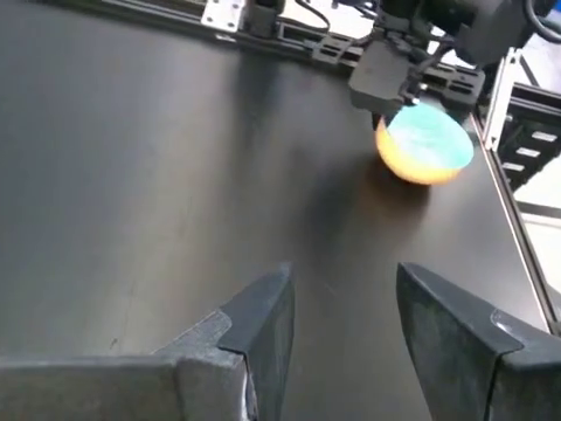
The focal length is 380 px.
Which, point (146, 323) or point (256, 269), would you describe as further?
point (256, 269)

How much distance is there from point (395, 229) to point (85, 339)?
327 millimetres

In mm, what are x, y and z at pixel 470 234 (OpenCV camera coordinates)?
(242, 30, 462)

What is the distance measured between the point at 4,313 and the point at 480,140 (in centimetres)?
63.6

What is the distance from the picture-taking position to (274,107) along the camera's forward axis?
51.9 centimetres

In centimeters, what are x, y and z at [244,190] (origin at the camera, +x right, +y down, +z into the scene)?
(-3.8, -2.3, 42.5)

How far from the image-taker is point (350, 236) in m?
0.418

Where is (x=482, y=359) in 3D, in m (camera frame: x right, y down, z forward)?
(0.033, 0.025, 0.059)

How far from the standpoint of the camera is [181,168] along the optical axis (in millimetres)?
423

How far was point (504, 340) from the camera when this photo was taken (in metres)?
0.059

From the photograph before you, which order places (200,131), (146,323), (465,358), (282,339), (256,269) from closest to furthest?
(465,358) < (282,339) < (146,323) < (256,269) < (200,131)

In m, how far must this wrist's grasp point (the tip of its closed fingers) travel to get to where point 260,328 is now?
0.047

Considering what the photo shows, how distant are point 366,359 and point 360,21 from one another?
1.931ft

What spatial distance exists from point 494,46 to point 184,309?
33.8 centimetres

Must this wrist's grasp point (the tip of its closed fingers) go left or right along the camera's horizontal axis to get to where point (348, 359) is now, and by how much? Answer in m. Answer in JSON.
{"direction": "right", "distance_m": 0.043}

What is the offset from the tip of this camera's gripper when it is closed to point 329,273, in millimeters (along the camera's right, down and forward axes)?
(31, 44, 277)

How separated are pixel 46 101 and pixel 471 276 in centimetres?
51.8

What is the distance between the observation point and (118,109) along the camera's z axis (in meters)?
0.452

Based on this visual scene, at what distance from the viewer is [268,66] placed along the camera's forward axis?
57.0 centimetres

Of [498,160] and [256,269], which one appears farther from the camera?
[498,160]

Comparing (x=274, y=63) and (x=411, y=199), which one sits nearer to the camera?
(x=411, y=199)

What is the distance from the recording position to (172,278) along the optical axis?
0.347 metres

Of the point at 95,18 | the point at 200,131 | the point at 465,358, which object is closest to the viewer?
the point at 465,358

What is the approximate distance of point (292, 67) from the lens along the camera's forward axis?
583mm

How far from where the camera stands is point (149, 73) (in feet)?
1.641

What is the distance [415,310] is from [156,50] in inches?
21.33

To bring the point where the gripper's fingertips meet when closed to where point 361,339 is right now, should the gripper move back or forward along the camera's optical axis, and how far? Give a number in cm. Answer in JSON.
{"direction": "forward", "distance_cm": 24.2}
